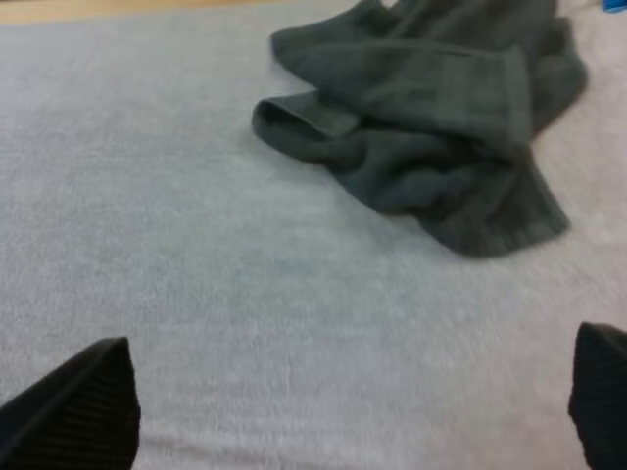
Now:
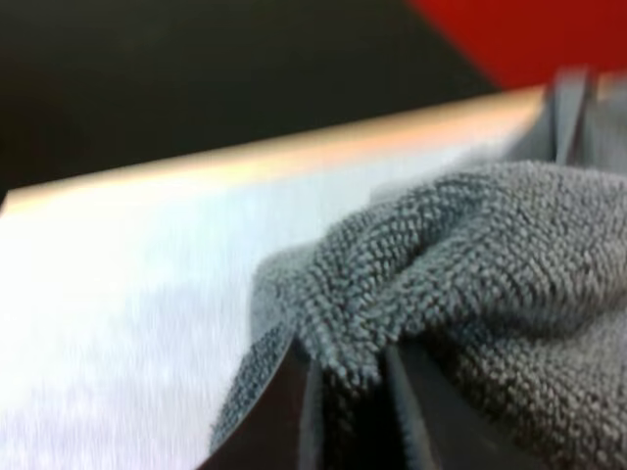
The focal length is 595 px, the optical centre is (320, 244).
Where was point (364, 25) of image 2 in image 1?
out of view
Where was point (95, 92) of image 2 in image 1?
out of view
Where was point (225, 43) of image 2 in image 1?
out of view
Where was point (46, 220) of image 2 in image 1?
out of view
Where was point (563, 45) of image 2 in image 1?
out of view
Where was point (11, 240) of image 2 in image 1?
out of view
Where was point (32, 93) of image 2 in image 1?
out of view
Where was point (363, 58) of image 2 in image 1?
out of view
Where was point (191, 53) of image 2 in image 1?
out of view
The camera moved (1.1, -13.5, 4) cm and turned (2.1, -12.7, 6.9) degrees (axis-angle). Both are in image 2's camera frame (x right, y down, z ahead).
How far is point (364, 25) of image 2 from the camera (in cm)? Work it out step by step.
Same point in image 1: out of view, so can't triangulate
Estimated depth ≈ 83.9 cm
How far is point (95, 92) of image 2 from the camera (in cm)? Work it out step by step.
Same point in image 1: out of view, so can't triangulate
Estimated depth ≈ 102.4 cm
